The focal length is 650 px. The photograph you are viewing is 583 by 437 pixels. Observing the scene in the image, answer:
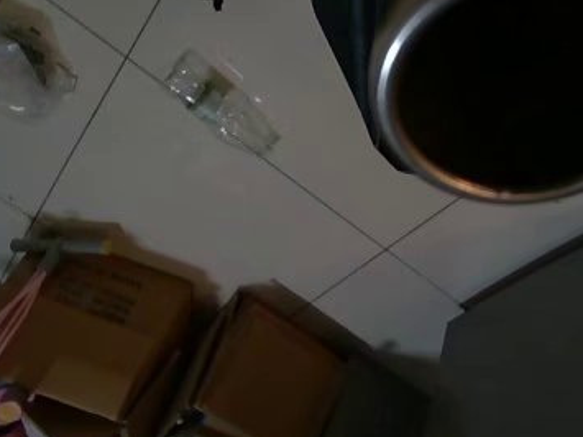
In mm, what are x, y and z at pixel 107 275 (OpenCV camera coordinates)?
(-369, 117, 1373)

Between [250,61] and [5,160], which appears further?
[5,160]

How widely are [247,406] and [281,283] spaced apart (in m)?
0.252

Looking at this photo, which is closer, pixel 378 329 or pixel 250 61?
pixel 250 61

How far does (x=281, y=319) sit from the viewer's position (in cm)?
134.3

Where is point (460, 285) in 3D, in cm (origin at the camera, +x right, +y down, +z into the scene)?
(31.4, 12.5, 117.9)

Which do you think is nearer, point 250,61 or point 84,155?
point 250,61

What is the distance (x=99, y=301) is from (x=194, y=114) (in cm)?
46.3

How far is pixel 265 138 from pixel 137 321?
0.485 meters

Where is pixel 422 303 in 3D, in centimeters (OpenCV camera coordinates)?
(25.7, 16.7, 124.7)

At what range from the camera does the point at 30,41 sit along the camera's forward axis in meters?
1.082

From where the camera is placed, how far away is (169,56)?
1036mm

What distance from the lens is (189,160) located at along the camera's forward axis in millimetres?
1173

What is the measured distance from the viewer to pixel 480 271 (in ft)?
3.745

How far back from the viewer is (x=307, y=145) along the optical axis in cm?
107.0

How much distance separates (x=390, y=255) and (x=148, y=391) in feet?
1.725

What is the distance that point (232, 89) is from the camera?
1038 mm

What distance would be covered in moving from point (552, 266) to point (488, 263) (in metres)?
0.128

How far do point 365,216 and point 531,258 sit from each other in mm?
297

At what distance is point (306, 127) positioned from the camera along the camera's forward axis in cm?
104.8

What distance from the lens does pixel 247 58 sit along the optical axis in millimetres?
995
